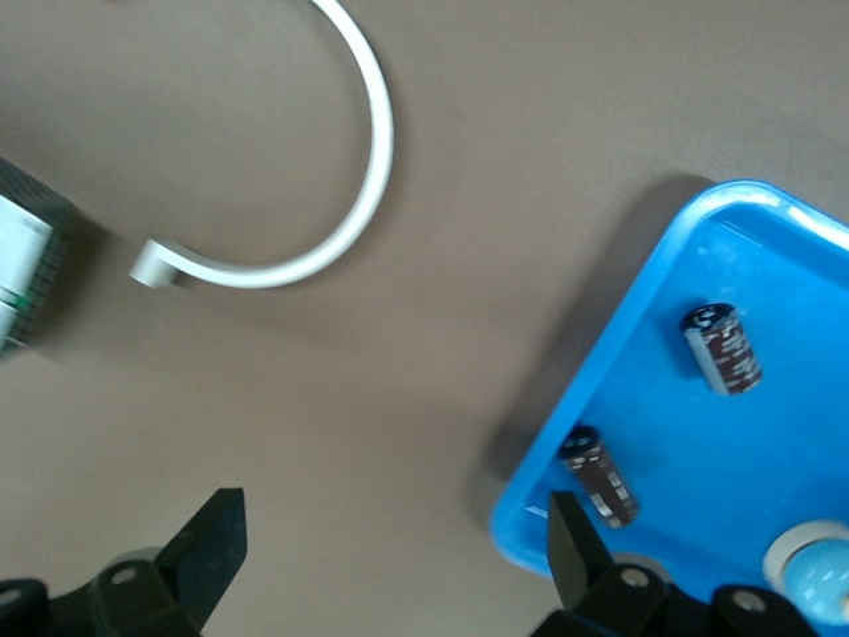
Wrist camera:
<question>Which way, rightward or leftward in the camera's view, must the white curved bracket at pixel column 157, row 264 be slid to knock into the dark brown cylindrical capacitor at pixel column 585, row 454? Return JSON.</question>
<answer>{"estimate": "rightward"}</answer>
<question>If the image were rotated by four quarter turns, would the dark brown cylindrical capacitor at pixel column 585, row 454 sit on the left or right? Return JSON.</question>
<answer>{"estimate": "right"}</answer>
